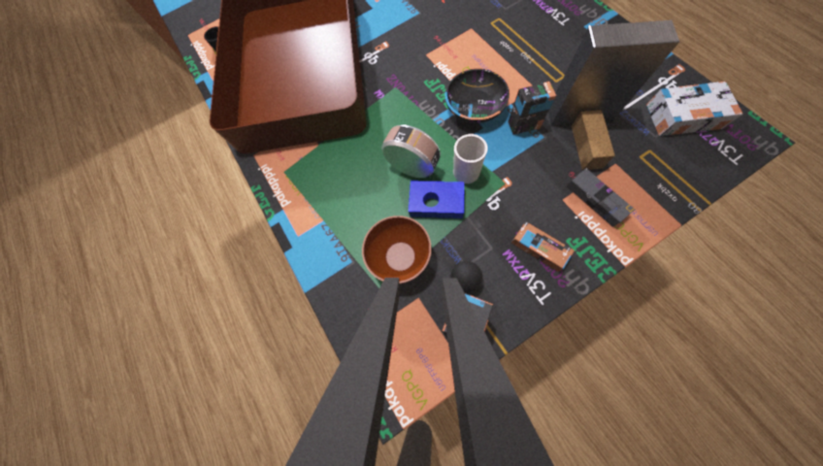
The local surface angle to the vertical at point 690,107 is 90 degrees.
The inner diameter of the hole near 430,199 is 2.5 centimetres.
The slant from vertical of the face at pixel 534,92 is 90 degrees.
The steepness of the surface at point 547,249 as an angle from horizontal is 0 degrees.
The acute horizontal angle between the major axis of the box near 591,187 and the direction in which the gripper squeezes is 51 degrees.
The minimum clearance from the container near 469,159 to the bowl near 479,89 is 5.4 centimetres.
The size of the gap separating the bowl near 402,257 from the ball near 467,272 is 3.5 centimetres.
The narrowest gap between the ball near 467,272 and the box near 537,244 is 6.5 centimetres.
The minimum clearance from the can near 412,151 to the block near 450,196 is 0.8 centimetres.
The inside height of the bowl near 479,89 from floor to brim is 2.6 centimetres.
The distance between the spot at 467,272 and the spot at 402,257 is 10.2 centimetres.
